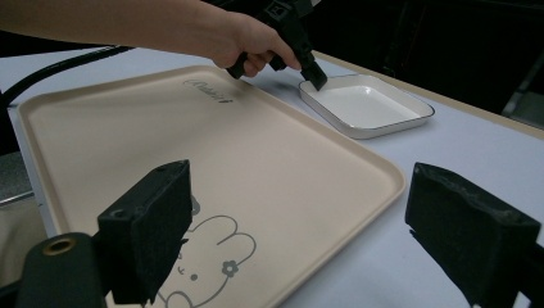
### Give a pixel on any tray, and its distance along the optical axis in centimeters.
(193,148), 29.9 centimetres

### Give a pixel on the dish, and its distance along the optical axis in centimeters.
(366,102), 42.1 centimetres

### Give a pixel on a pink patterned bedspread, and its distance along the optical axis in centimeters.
I can't see the pink patterned bedspread here.

